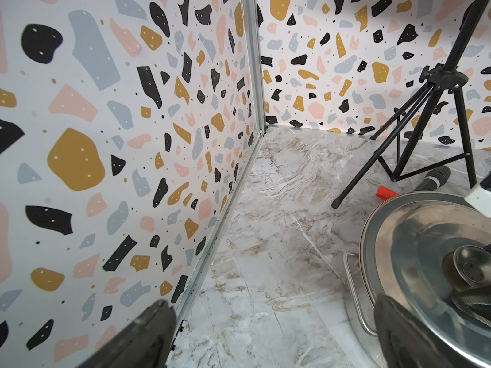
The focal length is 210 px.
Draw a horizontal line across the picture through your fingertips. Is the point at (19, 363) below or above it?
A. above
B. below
B
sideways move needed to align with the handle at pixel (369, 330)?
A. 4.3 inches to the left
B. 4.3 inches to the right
B
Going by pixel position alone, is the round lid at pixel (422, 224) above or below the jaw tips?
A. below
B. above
B
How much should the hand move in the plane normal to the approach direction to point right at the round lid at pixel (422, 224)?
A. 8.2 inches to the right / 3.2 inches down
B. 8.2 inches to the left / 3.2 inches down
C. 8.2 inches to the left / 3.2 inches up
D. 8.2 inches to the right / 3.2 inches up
A
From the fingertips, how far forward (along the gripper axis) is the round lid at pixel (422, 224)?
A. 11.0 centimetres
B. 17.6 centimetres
B
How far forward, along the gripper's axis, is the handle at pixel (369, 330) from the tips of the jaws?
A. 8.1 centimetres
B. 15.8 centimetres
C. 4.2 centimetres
A
